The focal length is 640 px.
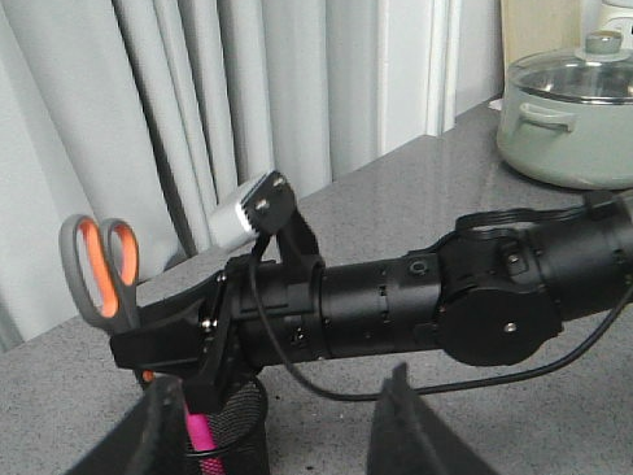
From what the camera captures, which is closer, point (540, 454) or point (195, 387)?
point (195, 387)

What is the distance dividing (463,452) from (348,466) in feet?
1.493

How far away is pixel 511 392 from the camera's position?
0.579 m

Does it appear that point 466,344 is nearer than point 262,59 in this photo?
Yes

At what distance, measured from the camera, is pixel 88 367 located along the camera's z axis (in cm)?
62.7

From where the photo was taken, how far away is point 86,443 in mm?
545

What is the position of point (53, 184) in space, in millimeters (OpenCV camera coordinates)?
(-261, -52, 624)

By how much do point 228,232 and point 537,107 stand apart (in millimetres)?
634

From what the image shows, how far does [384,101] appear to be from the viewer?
0.996 meters

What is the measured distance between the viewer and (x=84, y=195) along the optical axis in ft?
2.176

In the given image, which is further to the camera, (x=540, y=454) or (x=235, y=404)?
(x=540, y=454)

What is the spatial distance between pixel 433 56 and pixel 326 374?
623 millimetres

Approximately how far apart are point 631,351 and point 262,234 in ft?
1.448

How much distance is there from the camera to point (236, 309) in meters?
0.362

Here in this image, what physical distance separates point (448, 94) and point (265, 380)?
664mm

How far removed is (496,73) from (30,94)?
883 mm

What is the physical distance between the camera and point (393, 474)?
0.097 meters

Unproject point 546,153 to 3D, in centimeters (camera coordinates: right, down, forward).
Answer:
(30.4, -11.1, 87.2)

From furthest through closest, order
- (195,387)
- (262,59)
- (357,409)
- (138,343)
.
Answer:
(262,59)
(357,409)
(138,343)
(195,387)

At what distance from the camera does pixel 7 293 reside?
644 mm

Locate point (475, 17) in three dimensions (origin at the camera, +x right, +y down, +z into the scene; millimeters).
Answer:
(264, -367, 1093)

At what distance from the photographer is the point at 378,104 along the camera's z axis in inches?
39.03

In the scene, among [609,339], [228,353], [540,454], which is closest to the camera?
[228,353]
